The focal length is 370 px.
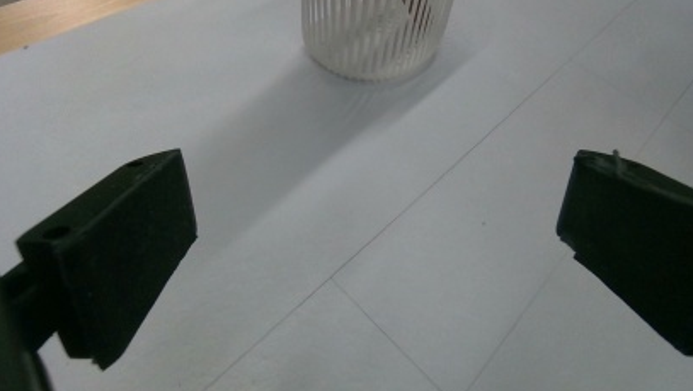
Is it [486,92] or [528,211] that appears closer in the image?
[528,211]

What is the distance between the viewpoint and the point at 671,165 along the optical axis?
11.03 inches

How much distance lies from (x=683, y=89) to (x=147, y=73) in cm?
46.6

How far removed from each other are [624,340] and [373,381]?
147 millimetres

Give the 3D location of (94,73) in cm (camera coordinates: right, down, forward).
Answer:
(-19.5, -9.4, 28.5)

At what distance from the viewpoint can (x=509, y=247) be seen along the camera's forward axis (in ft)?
0.767

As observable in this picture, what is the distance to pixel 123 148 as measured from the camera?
251mm

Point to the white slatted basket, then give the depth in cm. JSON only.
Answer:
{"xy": [378, 33], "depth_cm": 25.9}

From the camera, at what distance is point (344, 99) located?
0.290 meters

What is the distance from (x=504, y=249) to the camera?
23.3 centimetres

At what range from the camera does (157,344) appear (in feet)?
0.622

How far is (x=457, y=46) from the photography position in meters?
0.336

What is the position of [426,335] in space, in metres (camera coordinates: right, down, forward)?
(0.044, 0.077, 0.202)

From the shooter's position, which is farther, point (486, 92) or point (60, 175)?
point (486, 92)

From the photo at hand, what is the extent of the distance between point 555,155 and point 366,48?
16.4 centimetres

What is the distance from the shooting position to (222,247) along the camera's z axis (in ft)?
0.722

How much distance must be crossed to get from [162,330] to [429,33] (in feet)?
0.885

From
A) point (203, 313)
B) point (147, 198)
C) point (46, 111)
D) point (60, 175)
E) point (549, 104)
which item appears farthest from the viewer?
point (549, 104)
